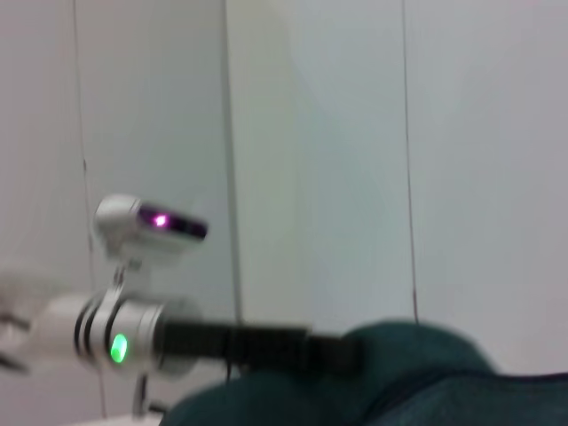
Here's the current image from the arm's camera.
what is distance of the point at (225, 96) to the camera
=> 1.344m
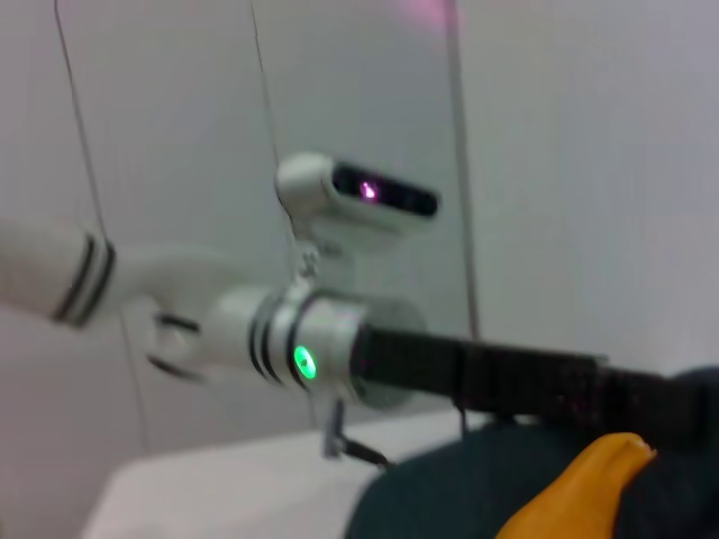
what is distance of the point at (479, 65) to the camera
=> 1.102m
